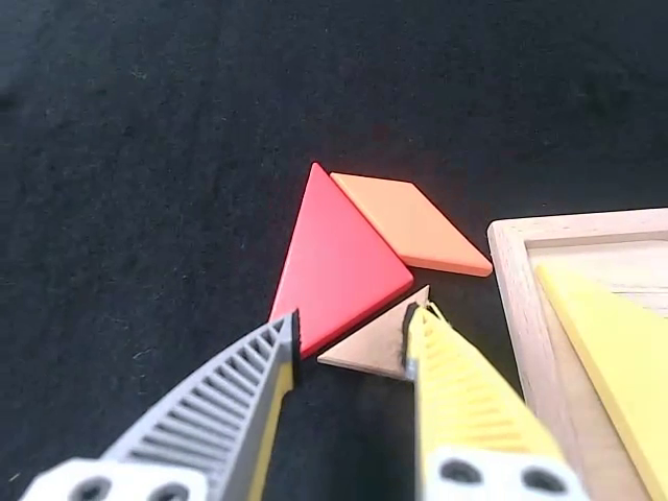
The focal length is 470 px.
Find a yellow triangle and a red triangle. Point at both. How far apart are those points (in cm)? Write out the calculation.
Yellow triangle: at (618, 338), depth ≈ 15.5 cm
Red triangle: at (341, 271), depth ≈ 17.1 cm
Gap in the image plane ≈ 9.1 cm
Depth gap = 17.1 − 15.5 = 1.6 cm
Total distance = √(gap in the image plane² + depth gap²) = √(9.1² + 1.6²) = 9.2 cm
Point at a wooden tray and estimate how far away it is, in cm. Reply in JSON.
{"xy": [618, 249], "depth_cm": 18.1}
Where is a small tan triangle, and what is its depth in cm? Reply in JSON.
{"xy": [372, 350], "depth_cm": 16.1}
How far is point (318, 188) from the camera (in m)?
0.19
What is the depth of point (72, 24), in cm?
24.9
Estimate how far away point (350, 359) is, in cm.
16.0
